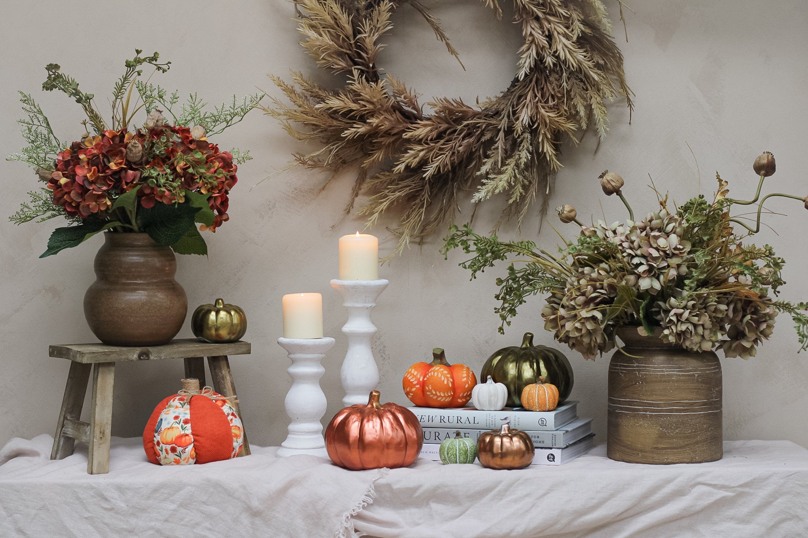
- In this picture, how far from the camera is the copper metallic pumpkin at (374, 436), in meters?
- Along the camera's viewing axis, the copper metallic pumpkin at (374, 436) is 1.642 meters out.
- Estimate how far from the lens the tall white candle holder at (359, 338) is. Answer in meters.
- From the lens, the tall white candle holder at (359, 338) is about 1.838 meters away.
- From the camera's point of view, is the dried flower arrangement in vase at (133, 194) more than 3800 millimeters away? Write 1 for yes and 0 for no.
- 0
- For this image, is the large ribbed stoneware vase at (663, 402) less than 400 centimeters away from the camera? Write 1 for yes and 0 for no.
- 1
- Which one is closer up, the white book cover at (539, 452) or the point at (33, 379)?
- Between the white book cover at (539, 452) and the point at (33, 379), the lens is nearest to the white book cover at (539, 452).
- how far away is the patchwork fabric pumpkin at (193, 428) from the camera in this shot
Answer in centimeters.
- The patchwork fabric pumpkin at (193, 428) appears at a camera distance of 168.7 centimeters.
